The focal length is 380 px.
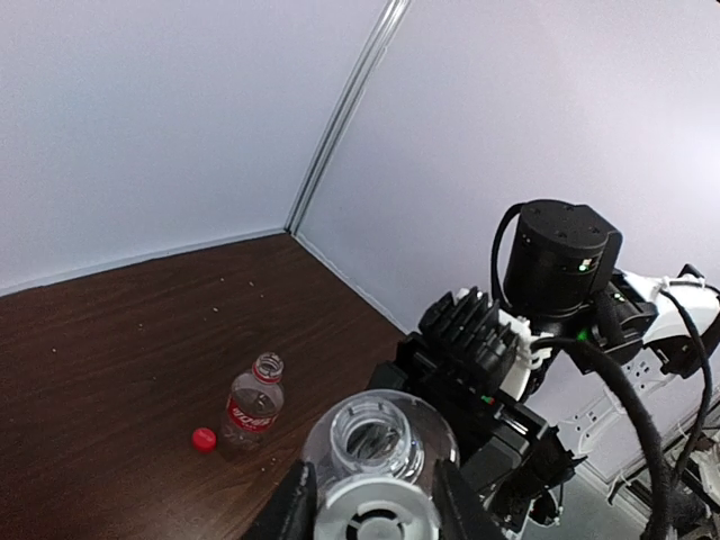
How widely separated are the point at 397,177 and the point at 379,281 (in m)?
0.242

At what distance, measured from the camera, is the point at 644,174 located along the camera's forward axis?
1.744ft

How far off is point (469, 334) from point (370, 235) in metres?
0.742

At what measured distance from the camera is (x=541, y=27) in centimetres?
56.1

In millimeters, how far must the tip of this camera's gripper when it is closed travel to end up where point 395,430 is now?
19

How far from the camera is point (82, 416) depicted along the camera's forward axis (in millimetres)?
348

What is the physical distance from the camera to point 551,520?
52.2 cm

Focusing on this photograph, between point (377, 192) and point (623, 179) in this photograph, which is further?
point (377, 192)

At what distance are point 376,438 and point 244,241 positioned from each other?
0.764 metres

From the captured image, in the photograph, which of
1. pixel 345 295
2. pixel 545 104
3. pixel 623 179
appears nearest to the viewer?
pixel 623 179

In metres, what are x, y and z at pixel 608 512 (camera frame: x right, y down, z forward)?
(0.500, 0.485, 0.584)

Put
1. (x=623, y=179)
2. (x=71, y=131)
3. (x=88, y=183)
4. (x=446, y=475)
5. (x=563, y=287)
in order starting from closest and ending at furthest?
1. (x=446, y=475)
2. (x=563, y=287)
3. (x=71, y=131)
4. (x=88, y=183)
5. (x=623, y=179)

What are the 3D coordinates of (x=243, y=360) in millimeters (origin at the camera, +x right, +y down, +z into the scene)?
(-194, 122, 552)

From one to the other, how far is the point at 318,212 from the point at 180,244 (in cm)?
36.2

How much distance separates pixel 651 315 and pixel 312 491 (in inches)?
11.62

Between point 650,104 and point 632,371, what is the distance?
46.7 cm

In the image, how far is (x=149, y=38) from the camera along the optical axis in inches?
15.34

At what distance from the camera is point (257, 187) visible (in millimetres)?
780

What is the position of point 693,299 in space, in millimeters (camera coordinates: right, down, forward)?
(338, 19, 295)

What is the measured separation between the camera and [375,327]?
2.526 feet

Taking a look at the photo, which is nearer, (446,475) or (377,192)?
(446,475)

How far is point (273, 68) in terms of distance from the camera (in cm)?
60.2

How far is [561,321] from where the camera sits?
21.9 cm

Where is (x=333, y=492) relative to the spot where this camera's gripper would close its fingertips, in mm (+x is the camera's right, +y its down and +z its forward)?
(-10, -4, -15)

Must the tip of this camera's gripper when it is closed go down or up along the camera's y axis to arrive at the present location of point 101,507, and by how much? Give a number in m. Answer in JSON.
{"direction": "down", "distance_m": 0.188}

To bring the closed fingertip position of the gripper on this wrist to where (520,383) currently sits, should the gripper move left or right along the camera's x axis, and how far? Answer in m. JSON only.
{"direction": "right", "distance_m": 0.087}
